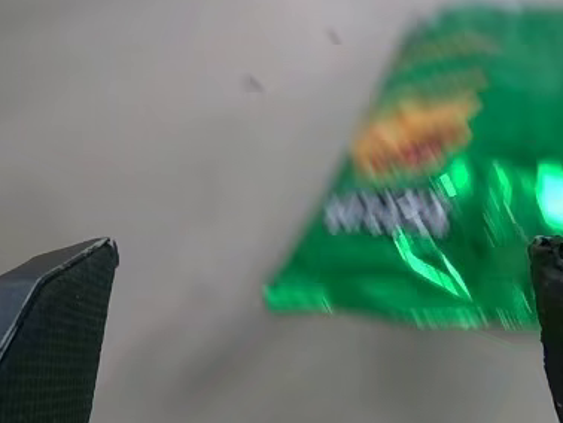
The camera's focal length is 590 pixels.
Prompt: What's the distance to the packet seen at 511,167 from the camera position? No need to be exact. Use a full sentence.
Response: The estimated depth of the packet seen at 511,167 from the camera is 0.18 meters.

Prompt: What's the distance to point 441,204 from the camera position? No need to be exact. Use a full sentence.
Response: The estimated depth of point 441,204 from the camera is 0.18 meters.

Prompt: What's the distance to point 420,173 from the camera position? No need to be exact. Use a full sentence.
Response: The estimated depth of point 420,173 from the camera is 0.19 meters.

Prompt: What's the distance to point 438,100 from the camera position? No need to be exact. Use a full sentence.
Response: The estimated depth of point 438,100 from the camera is 0.21 meters.

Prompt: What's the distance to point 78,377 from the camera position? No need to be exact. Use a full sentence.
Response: The estimated depth of point 78,377 from the camera is 0.08 meters.

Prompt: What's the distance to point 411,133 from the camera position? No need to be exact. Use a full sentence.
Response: The estimated depth of point 411,133 from the camera is 0.20 meters.

